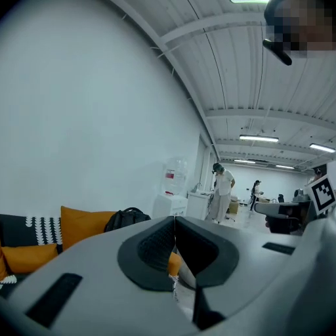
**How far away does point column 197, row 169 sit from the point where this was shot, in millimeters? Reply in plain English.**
In this image, the depth of point column 197, row 169 is roughly 3120 mm.

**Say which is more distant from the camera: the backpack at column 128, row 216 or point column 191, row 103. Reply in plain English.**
Seen from the camera, of the backpack at column 128, row 216 and point column 191, row 103 the further one is point column 191, row 103.

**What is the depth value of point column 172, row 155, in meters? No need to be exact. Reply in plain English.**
The distance between the lens and point column 172, row 155 is 1.56 m.

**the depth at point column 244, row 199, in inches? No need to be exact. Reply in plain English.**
The distance between the lens and point column 244, row 199 is 163 in.

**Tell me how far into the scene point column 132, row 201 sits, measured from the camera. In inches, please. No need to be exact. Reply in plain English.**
The distance between the lens and point column 132, row 201 is 40 in.

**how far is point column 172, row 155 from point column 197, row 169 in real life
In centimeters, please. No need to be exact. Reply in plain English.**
A string stretched from point column 197, row 169 to point column 172, row 155 would measure 182 cm.

